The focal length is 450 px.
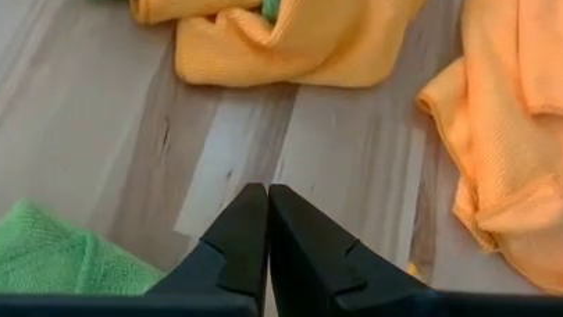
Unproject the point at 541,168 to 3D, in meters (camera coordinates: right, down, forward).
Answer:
(0.154, 0.005, 0.288)

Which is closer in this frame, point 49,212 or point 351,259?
point 351,259

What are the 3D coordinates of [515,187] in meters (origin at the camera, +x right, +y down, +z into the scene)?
(0.132, 0.016, 0.275)

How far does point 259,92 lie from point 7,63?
151 mm

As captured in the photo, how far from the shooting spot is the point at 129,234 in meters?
0.234

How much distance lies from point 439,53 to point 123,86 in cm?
22.1

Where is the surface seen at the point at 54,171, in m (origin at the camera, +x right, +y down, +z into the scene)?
(-0.123, 0.007, 0.232)

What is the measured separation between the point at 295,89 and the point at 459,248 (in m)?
0.136

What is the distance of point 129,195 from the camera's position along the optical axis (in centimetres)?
24.0

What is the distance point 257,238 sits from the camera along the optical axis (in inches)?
2.99

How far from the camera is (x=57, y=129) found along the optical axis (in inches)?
9.44

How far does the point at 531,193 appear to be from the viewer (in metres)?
0.263

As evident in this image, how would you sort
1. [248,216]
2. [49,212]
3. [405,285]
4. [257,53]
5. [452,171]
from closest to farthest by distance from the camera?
[405,285], [248,216], [49,212], [257,53], [452,171]

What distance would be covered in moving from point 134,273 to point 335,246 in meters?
0.154

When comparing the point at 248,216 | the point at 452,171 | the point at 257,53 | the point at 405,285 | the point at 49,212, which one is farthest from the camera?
the point at 452,171

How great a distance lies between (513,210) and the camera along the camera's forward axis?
0.263 m

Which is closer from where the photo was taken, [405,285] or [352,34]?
[405,285]

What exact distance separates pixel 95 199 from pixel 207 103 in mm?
86

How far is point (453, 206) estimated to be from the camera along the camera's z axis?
0.934ft

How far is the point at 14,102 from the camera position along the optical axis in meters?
0.238

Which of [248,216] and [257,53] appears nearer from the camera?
[248,216]

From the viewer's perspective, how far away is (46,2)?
26.2 centimetres

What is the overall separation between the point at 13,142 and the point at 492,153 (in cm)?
27.5
